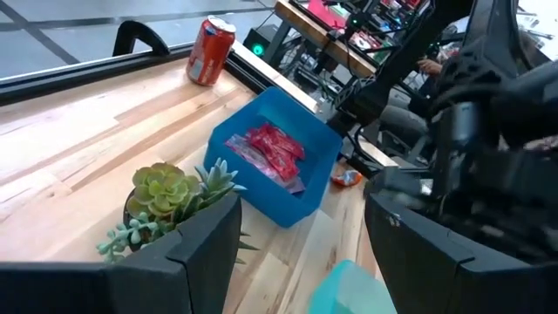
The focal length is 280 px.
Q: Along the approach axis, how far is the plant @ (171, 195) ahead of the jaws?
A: 15.1 centimetres
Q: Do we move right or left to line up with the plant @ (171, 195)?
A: left
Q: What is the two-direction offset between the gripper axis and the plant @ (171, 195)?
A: left: 11.8 centimetres, down: 7.2 centimetres
